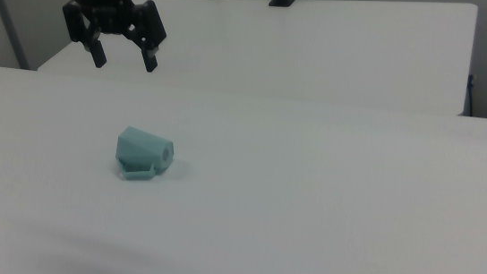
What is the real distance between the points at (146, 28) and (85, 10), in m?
0.098
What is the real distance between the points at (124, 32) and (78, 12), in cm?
8.5
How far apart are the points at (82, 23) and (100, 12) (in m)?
0.066
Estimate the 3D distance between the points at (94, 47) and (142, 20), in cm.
11.5
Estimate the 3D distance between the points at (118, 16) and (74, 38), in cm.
9.8
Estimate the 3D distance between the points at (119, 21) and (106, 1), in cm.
3.6
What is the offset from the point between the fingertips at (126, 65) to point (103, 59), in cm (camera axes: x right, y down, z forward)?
-3.8, -1.2, 1.8
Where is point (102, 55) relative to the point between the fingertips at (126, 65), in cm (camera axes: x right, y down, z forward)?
-3.9, -1.8, 1.5
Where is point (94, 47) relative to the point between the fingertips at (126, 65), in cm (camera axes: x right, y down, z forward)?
-4.7, -2.6, -0.3
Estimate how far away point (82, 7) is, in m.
0.762
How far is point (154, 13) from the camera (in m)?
0.735
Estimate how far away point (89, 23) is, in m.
0.766
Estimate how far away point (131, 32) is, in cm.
74.3
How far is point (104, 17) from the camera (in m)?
0.755
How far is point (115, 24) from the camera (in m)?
0.745
